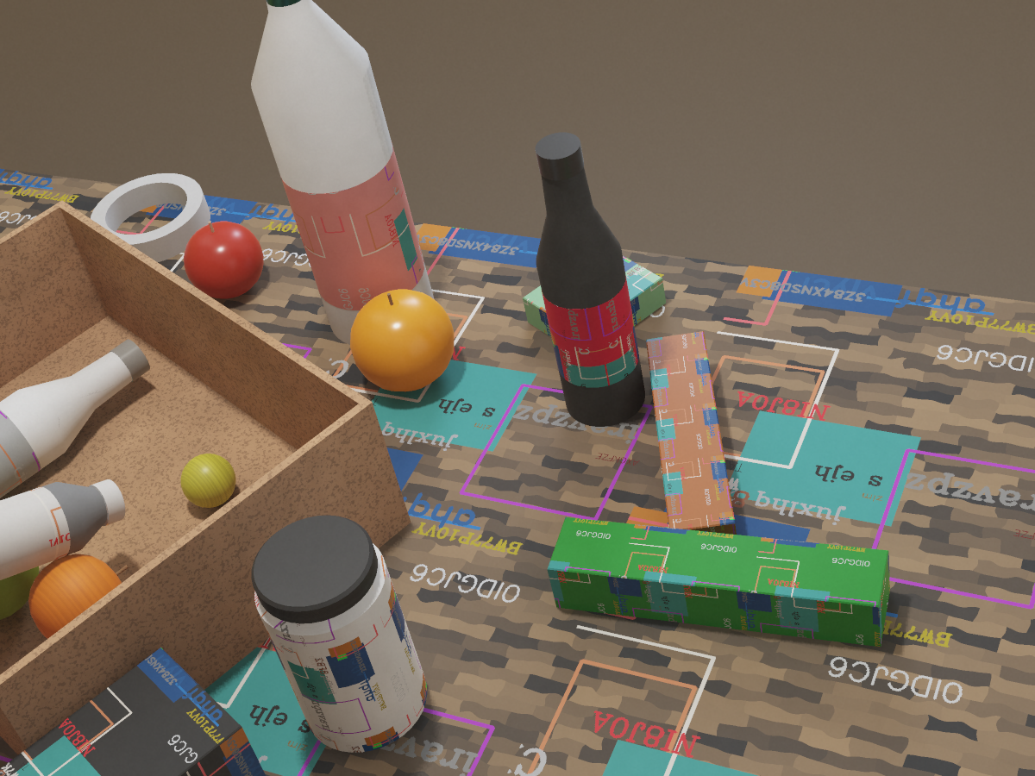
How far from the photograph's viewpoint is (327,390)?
3.672 ft

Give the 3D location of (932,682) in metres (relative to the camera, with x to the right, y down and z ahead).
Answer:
(0.253, 0.179, 0.997)

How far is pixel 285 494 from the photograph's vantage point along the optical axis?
42.03 inches

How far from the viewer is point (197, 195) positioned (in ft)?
4.845

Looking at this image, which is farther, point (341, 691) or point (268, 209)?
point (268, 209)

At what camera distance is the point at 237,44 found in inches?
138.87

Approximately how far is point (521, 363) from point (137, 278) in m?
0.308

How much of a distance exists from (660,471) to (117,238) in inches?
18.25

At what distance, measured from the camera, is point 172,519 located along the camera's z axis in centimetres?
121.0

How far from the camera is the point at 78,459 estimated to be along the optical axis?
4.186 feet

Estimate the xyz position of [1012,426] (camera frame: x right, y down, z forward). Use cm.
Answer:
(34.3, 2.7, 113.7)

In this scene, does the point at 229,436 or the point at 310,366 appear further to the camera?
the point at 229,436

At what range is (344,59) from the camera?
1166 millimetres

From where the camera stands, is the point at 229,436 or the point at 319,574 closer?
the point at 319,574

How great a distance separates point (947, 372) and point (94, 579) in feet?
2.022

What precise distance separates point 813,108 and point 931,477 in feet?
6.487

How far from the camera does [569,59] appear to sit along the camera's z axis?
10.673 feet
